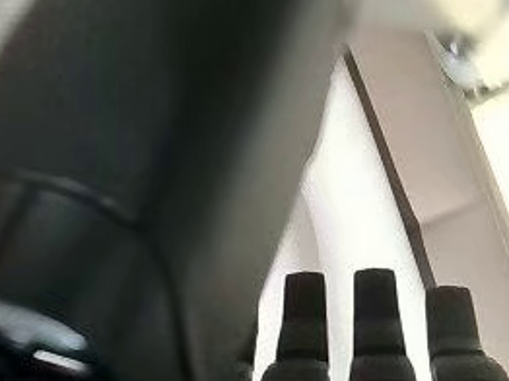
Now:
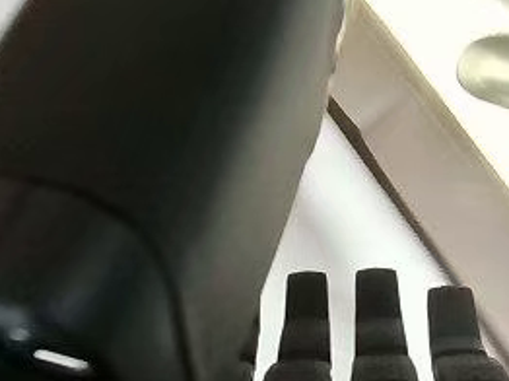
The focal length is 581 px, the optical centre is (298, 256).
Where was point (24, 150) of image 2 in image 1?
on the gripper
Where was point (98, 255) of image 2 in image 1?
on the gripper
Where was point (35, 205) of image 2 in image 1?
on the gripper
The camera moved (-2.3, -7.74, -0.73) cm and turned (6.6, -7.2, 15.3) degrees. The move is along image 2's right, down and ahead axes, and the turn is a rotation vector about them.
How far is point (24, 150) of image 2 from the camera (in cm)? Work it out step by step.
In image 1: it moves with the camera, so can't triangulate
Depth ≈ 5.3 cm
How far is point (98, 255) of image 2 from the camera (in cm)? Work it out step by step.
In image 1: it moves with the camera, so can't triangulate
Depth ≈ 5.1 cm
